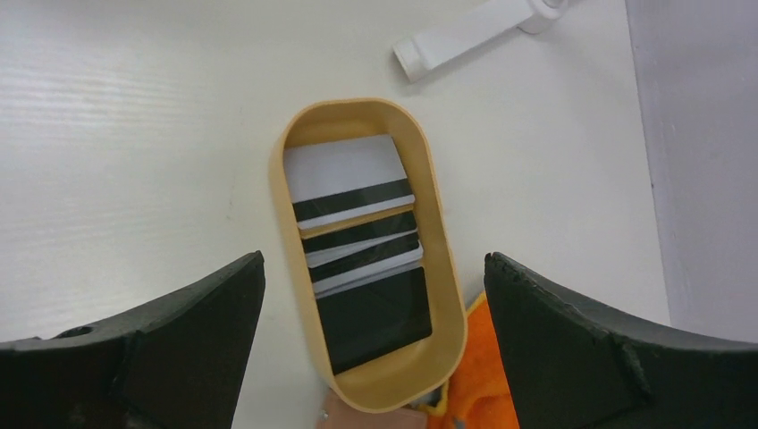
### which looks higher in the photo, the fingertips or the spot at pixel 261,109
The spot at pixel 261,109.

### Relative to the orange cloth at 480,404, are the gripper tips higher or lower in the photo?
Higher.

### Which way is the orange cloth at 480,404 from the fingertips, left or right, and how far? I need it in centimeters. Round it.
8 cm right.

